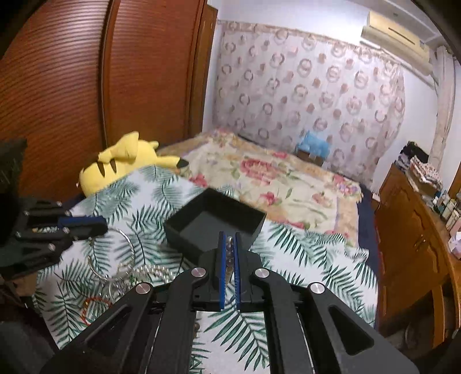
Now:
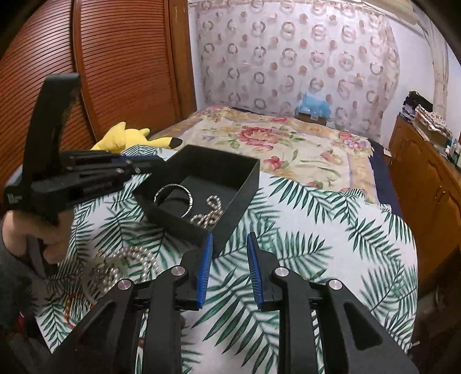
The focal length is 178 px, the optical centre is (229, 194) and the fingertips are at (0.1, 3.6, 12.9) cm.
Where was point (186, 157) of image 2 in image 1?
[205, 198]
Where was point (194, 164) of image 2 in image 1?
[210, 204]
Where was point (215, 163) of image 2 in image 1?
[227, 207]
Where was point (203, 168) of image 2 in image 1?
[218, 208]
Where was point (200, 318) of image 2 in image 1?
[210, 325]
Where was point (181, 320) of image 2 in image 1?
[195, 325]
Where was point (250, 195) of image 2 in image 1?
[253, 238]
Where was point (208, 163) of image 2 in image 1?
[223, 206]
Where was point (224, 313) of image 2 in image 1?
[228, 323]
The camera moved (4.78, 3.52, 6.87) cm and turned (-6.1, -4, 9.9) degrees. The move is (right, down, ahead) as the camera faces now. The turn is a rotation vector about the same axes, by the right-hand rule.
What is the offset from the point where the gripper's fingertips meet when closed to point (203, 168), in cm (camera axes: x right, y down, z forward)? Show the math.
Match in image 1: (218, 208)
Lens distortion: small
With the camera's turn undone = (218, 208) rotated by (6.1, 4, -9.9) degrees = (231, 190)
Disparity in x = 231 − 203 = 28 px
Pixels from centre = 231 − 229 = 2 px
Depth = (focal length × move right − pixels from centre × move ahead) / disparity = (178 × 4.78 − 2 × 6.87) / 28 = (850.84 − 13.74) / 28 = 837.1 / 28 = 29.9 cm
Right of the camera = (x − centre x) × depth / focal length = (203 − 229) × 29.9 / 178 = -4.4 cm
Down from the camera = (y − centre y) × depth / focal length = (168 − 194) × 29.9 / 178 = -4.4 cm
From the fingertips = (right, down, depth) − fingertips = (-4.4, -4.4, 29.9) − (0.1, 3.6, 12.9) = (-4.5, -8.0, 17.0) cm
Would closing now pinch that exact spot? no
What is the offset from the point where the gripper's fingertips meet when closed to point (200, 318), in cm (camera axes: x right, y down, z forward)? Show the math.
Match in image 1: (210, 325)
Lens distortion: too large to triangulate
Depth ≈ 14.7 cm
Right of the camera ≈ -3.1 cm
Down from the camera ≈ 12.8 cm
From the fingertips = (right, down, depth) − fingertips = (-3.1, 12.8, 14.7) − (0.1, 3.6, 12.9) = (-3.2, 9.2, 1.8) cm
Would closing now pinch that exact spot? no
